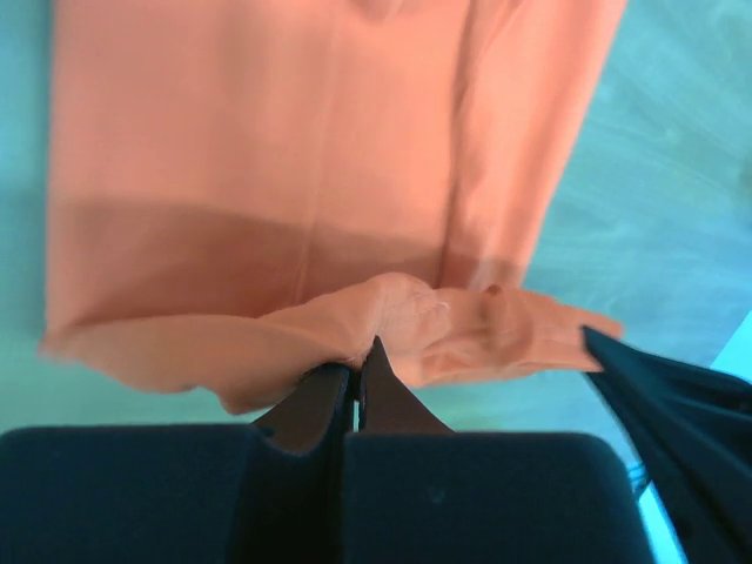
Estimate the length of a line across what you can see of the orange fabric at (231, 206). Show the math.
Real span ~ 24.1 cm
Edges: (48, 206), (545, 206)
Span in the image = 545 - 48 = 497 px
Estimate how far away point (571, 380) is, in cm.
44.2
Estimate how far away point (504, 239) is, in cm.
27.5
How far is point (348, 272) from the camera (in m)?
0.238
